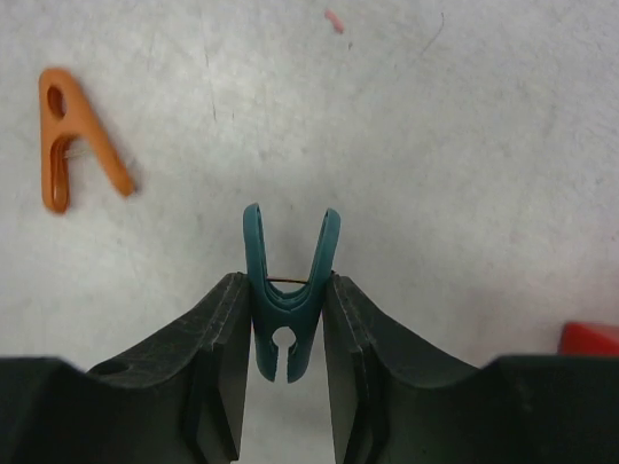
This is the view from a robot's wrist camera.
Looking through the camera, the surface at (310, 347) is about 152 millimeters away.
The surface at (507, 330) appears at a camera distance of 220 millimeters.
The camera depth at the surface at (443, 281) is 213 millimeters.
Relative to the camera, the surface at (91, 111) sits at a depth of 176 millimeters.
Of the two, the surface at (518, 366) and the surface at (520, 132), the farther is the surface at (520, 132).
The camera depth at the surface at (305, 148) is 197 millimeters.
